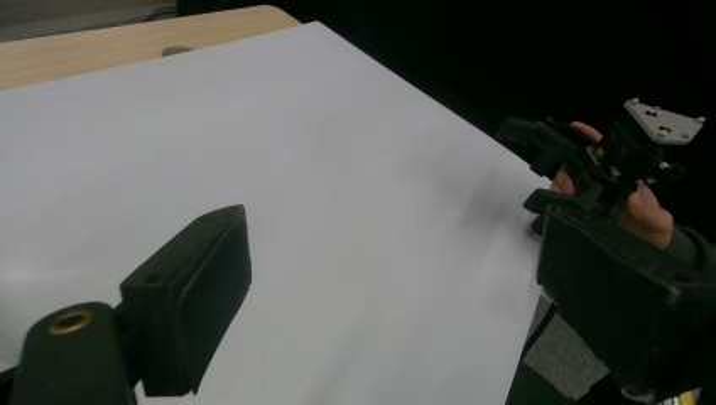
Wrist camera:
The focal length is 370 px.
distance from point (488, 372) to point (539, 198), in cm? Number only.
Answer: 15.1
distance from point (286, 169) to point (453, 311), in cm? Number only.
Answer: 21.2
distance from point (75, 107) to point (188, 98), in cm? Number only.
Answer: 10.0
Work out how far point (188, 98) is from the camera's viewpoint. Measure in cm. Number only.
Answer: 39.3
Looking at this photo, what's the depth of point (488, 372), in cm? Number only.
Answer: 30.3
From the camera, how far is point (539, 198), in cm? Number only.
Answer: 30.5
